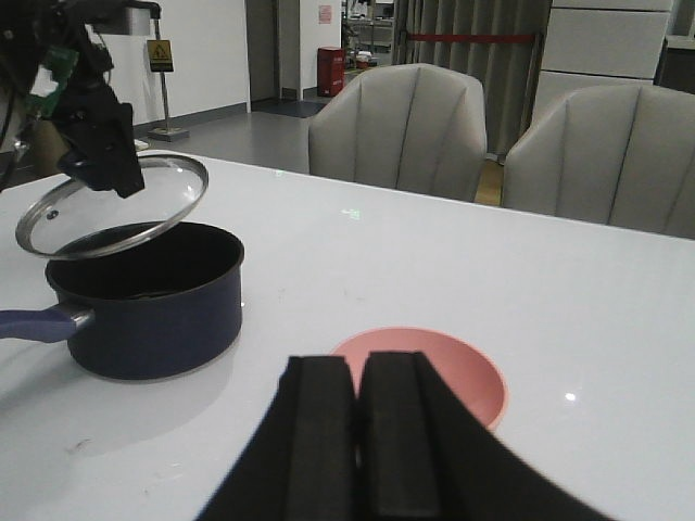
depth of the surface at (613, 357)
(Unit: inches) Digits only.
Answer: 20.7
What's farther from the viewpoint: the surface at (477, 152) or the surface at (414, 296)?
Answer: surface at (477, 152)
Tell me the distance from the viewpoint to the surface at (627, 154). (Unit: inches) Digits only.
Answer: 47.3
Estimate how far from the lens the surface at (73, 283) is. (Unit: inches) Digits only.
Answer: 19.5
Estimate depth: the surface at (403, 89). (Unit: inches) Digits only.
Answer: 56.4
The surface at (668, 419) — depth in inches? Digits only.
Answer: 17.6
